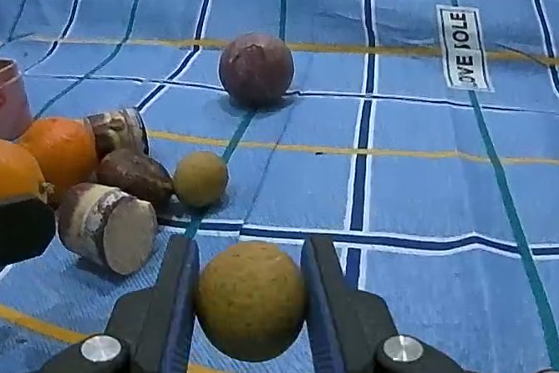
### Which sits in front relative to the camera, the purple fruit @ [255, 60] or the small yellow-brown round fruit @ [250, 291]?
the small yellow-brown round fruit

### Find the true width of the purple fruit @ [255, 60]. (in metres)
0.050 meters

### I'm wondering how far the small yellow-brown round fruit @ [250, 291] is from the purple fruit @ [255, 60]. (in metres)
0.243 meters

